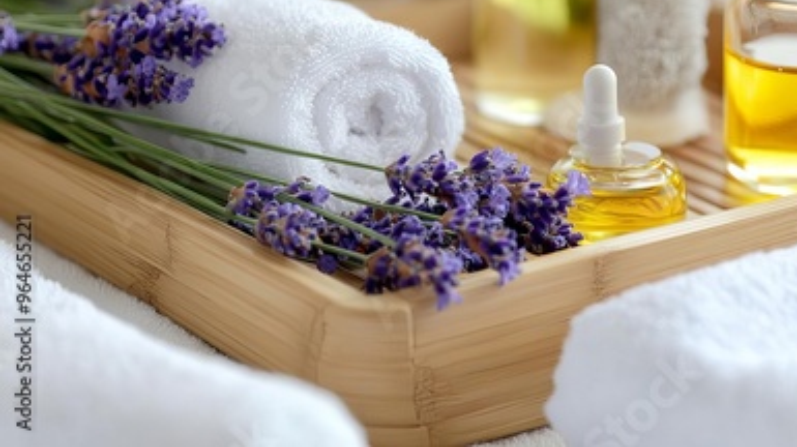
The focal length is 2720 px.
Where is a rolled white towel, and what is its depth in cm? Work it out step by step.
Pixel: (315, 87)
Opposite edges: (187, 71), (460, 116)
Size in pixels = √((460 − 187)² + (116 − 71)²) = 277 px
True size ≈ 9.9 cm
Distance = focal length × true size / size in pixels = 2720 × 9.9 / 277 = 97.2 cm
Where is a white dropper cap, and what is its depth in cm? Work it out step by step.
Pixel: (601, 118)
Opposite edges: (599, 65), (603, 166)
Size in pixels = √((603 − 599)² + (166 − 65)²) = 101 px
True size ≈ 3.6 cm
Distance = focal length × true size / size in pixels = 2720 × 3.6 / 101 = 97.0 cm
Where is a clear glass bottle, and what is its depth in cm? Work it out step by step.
Pixel: (617, 170)
Opposite edges: (586, 71), (638, 228)
Size in pixels = √((638 − 586)² + (228 − 71)²) = 165 px
True size ≈ 5.9 cm
Distance = focal length × true size / size in pixels = 2720 × 5.9 / 165 = 97.3 cm
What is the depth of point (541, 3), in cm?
110.5
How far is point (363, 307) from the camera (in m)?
0.86
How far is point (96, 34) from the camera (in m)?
0.99
